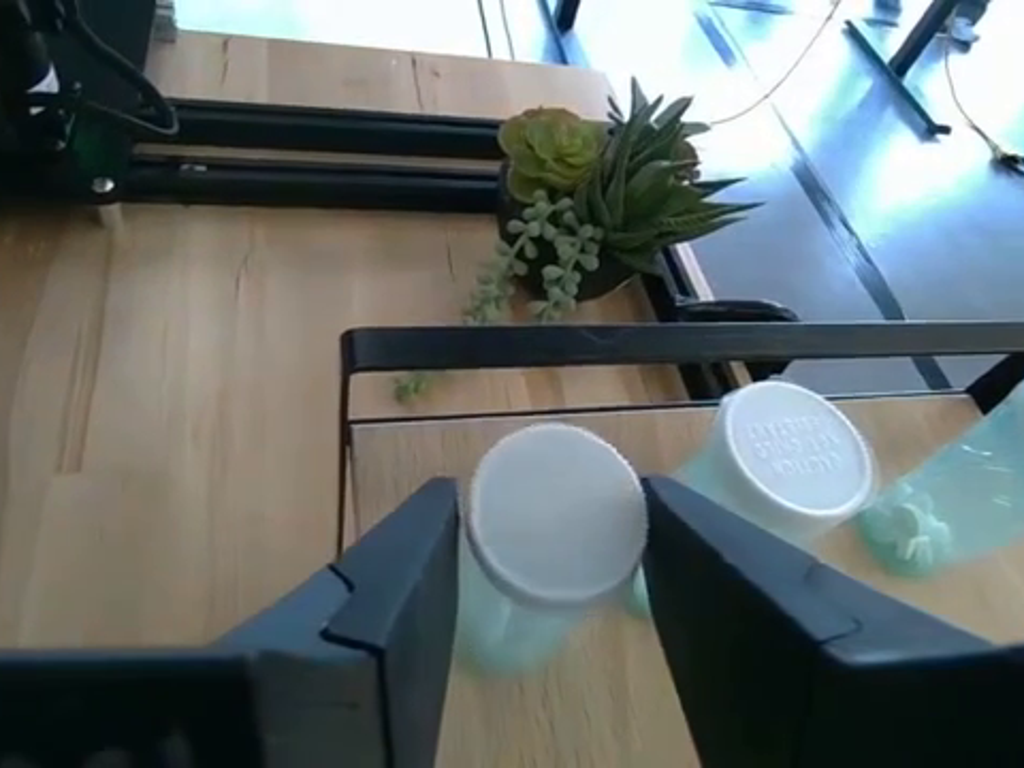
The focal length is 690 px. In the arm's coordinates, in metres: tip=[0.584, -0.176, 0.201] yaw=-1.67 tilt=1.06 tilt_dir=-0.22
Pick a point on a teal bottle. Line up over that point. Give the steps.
Teal bottle: pixel (549, 542)
Spot straight below the gripper: (559, 503)
Error right in the picture: about -0.004 m
Error up in the picture: about -0.011 m
Picture right, in the arm's axes = (cos(yaw), sin(yaw)) = (cos(-1.67), sin(-1.67)) = (-0.099, -0.995)
Picture up, in the arm's axes = (-sin(yaw), cos(yaw)) = (0.995, -0.099)
Move = error right * picture right + error up * picture up = -0.004 * (-0.099, -0.995) + (-0.011) * (0.995, -0.099) = (-0.011, 0.005) m
Target = tip + move = (0.584, -0.176) + (-0.011, 0.005) = (0.573, -0.171) m
Distance to move = sqrt((-0.011)^2 + 0.005^2) = 0.012 m
Lined up before moving (within 0.02 m)? 0.012 < 0.02, so yes
